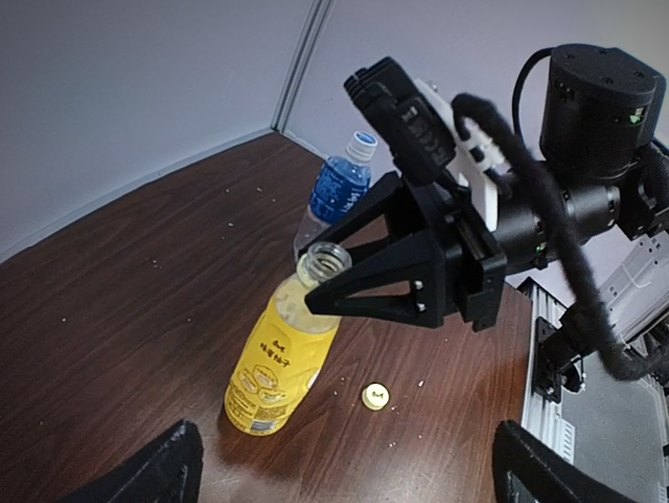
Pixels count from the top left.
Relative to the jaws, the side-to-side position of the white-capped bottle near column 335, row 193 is 15 mm to the left.
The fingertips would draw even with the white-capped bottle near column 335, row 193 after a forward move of 347 mm.
